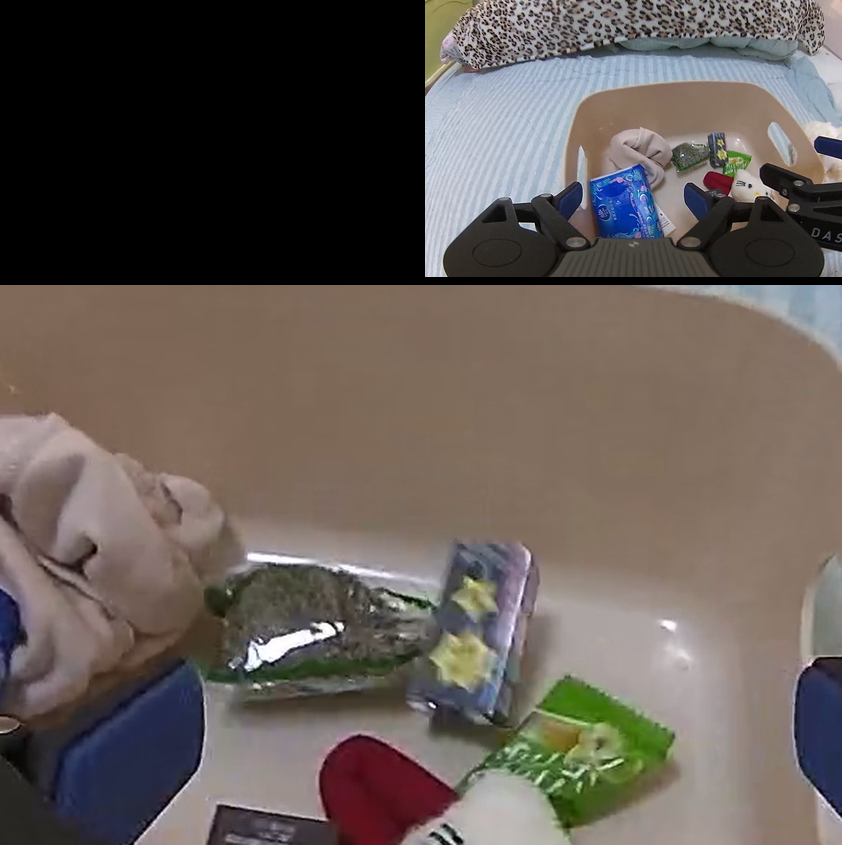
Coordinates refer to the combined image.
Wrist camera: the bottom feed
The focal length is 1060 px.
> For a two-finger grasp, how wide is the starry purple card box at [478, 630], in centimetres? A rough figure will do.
Around 3 centimetres.
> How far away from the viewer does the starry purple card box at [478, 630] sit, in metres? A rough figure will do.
Around 0.30 metres.
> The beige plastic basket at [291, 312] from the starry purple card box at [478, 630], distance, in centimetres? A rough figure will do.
Around 10 centimetres.
